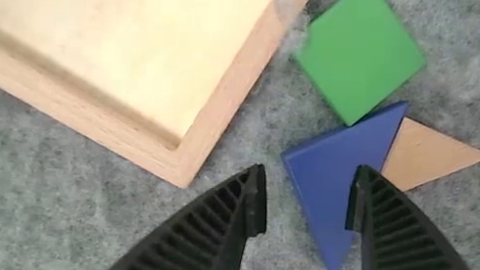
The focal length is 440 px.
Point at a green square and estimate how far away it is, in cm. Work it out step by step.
Position in the image: (359, 55)
Edge pixels: (316, 86), (398, 20)
Apparent size = √((398 - 316)² + (86 - 20)²) = 105 px
Real size ≈ 3.6 cm
Distance = focal length · real size / apparent size = 440 · 3.6 / 105 = 15.1 cm
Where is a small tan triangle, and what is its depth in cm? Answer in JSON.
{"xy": [423, 156], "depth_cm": 15.6}
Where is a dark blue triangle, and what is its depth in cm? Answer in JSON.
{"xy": [321, 165], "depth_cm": 15.3}
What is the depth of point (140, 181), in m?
0.15
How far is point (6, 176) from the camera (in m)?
0.15
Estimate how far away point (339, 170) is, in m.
0.15
